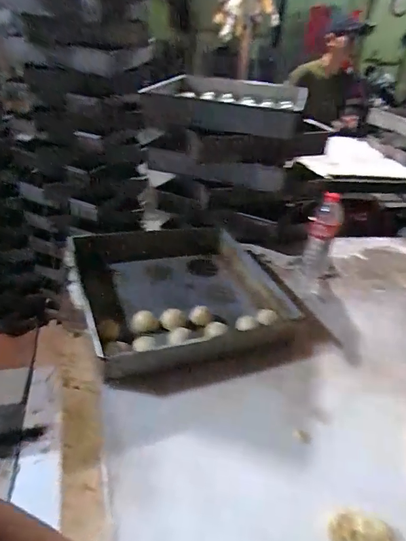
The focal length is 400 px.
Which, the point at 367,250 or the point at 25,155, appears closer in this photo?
the point at 367,250

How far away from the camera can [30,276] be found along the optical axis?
192.1cm

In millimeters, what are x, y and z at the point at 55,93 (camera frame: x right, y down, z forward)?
(-510, -614, 1379)

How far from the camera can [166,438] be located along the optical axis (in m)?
0.628

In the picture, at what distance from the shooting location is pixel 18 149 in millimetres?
1619

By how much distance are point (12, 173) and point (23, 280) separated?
21.16 inches

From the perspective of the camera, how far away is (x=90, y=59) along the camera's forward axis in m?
1.191

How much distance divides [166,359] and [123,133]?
0.902m

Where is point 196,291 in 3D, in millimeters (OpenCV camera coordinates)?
(-17, 51, 979)

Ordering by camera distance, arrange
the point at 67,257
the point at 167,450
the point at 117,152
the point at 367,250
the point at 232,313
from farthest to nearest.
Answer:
the point at 117,152 → the point at 367,250 → the point at 67,257 → the point at 232,313 → the point at 167,450

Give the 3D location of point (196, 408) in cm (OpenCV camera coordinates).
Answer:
(-1.1, 23.6, 68.0)

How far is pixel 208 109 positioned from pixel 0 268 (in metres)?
1.435

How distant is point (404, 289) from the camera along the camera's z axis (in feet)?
3.599

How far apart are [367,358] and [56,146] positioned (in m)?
1.321

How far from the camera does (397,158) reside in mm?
2364

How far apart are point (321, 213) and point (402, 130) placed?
162.8 centimetres

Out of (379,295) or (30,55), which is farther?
(30,55)

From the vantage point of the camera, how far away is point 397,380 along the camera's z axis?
776mm

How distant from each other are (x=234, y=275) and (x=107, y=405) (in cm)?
46.9

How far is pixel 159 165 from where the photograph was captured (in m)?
1.213

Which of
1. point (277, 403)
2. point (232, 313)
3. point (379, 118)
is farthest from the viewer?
point (379, 118)

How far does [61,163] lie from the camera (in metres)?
1.556

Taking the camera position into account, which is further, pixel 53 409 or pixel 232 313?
pixel 53 409
